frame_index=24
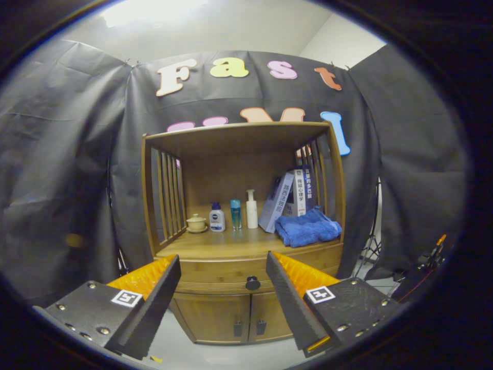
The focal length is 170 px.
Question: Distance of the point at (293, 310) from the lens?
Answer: Roughly 66 mm

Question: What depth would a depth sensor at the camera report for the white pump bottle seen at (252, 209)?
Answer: Roughly 684 mm

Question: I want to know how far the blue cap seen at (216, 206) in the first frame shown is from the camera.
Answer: Roughly 659 mm

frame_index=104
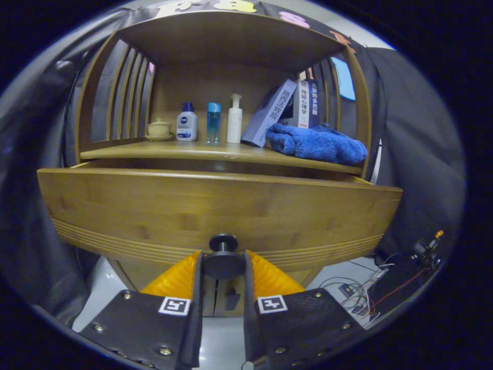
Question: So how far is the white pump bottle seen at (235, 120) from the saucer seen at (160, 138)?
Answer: Roughly 233 mm

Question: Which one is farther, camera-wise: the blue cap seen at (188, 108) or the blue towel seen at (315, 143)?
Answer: The blue cap

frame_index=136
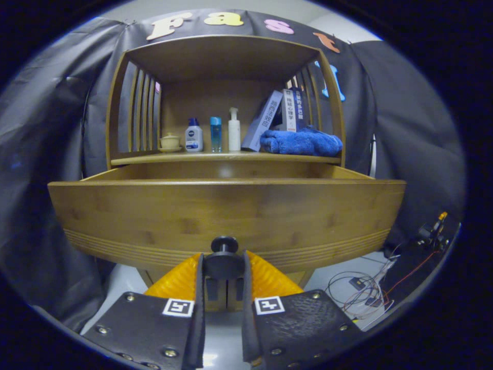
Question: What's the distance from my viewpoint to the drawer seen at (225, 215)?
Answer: Roughly 147 mm

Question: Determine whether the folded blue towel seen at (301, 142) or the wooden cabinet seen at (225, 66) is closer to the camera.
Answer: The folded blue towel

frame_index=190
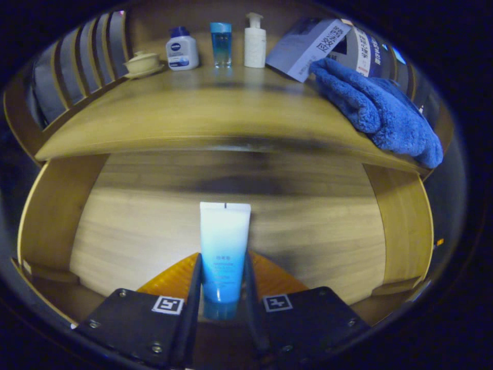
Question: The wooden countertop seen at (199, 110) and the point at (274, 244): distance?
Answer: Roughly 173 mm

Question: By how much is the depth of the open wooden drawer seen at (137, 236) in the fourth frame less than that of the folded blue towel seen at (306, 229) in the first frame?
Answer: 256 mm

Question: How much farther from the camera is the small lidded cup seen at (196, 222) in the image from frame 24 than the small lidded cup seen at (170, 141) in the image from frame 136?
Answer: 110 mm

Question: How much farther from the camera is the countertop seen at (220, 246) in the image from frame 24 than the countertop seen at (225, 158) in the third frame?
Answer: 156 mm

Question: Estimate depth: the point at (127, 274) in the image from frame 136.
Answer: Roughly 609 mm

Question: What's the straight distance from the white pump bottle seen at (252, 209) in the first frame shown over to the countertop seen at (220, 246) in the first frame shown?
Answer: Roughly 251 mm

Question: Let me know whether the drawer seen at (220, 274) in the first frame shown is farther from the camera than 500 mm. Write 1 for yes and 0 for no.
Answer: 0

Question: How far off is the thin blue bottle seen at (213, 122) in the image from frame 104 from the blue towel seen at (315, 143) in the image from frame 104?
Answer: Roughly 327 mm

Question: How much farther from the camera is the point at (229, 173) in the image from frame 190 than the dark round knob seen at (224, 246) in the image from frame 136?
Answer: 92 mm

